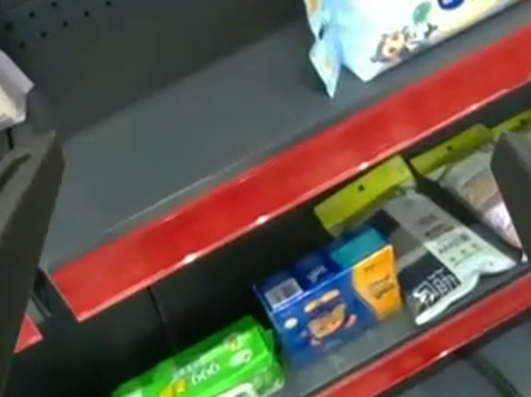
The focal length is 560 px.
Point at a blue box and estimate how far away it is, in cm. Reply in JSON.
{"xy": [329, 298], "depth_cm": 62.8}
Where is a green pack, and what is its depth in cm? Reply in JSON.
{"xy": [208, 385], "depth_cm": 60.7}
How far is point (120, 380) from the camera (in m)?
0.735
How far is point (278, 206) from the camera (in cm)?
39.7
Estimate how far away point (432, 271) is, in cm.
69.6
